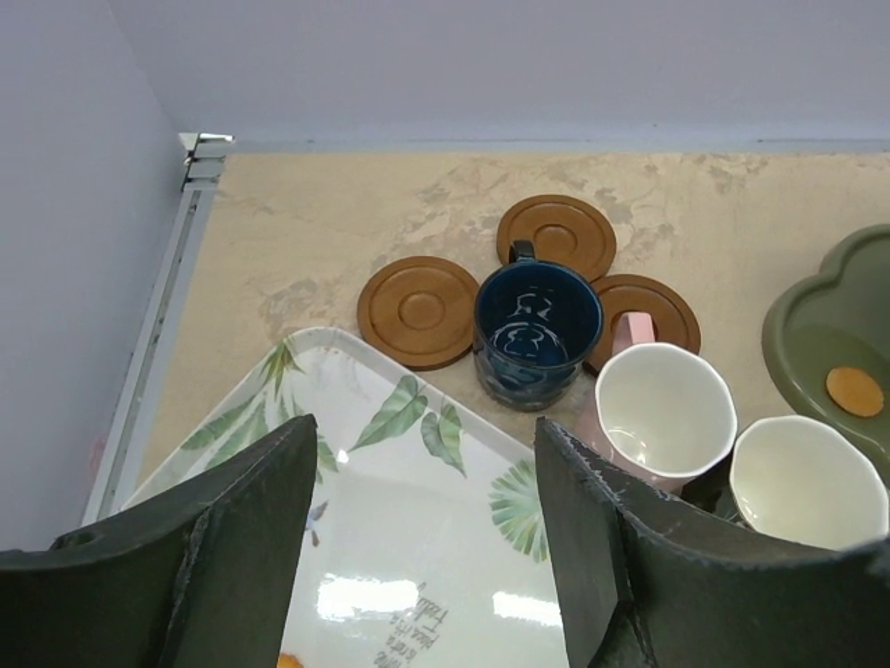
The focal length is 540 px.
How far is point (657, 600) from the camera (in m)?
0.064
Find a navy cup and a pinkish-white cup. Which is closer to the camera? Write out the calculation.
Navy cup: pixel (536, 327), depth ≈ 42.9 cm
Pinkish-white cup: pixel (665, 412), depth ≈ 34.8 cm
Comparison: 34.8 < 42.9
Answer: pinkish-white cup
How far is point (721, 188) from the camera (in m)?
0.545
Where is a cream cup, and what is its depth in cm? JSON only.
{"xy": [807, 480], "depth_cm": 31.2}
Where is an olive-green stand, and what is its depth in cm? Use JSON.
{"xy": [821, 320], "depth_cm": 46.0}
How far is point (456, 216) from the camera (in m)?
0.526
